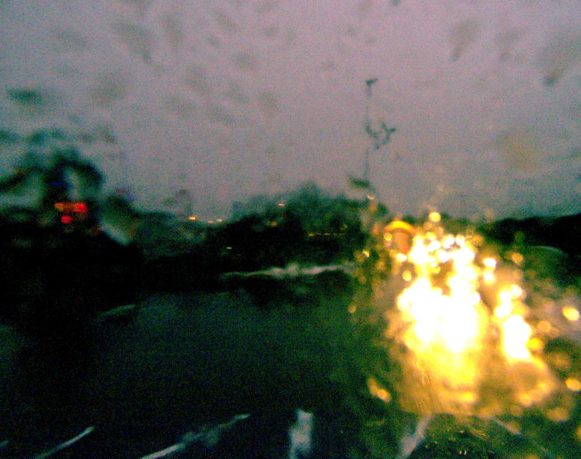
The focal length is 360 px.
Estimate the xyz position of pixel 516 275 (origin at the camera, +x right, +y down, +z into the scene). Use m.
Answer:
(10.91, 2.20, 16.91)

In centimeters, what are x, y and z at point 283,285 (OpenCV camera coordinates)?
(-21, 193, 1241)

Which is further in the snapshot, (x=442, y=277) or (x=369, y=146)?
(x=369, y=146)

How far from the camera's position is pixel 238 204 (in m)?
45.9

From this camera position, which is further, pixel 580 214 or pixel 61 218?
pixel 580 214

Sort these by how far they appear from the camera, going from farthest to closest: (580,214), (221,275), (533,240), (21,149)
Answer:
1. (21,149)
2. (533,240)
3. (580,214)
4. (221,275)

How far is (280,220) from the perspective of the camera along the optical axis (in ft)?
101

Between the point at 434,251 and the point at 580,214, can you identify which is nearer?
the point at 434,251

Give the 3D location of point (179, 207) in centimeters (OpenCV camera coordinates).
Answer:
(-1165, -238, 3906)

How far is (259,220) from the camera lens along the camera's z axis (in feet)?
97.9

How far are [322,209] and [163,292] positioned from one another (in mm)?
21073

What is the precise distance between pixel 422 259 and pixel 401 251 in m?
5.43

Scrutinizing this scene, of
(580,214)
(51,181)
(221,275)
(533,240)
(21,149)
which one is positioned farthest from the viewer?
(21,149)

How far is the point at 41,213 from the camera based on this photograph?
1558cm

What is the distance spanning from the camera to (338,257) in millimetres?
20173

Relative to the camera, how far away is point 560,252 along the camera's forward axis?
91.9 feet

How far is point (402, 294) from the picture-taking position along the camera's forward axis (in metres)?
9.83

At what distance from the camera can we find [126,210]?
33.5 metres

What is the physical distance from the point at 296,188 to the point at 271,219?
13.2ft

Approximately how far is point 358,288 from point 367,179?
4.88 metres

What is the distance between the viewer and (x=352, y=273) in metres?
14.0

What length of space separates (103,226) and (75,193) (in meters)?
1.69

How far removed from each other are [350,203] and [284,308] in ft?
123
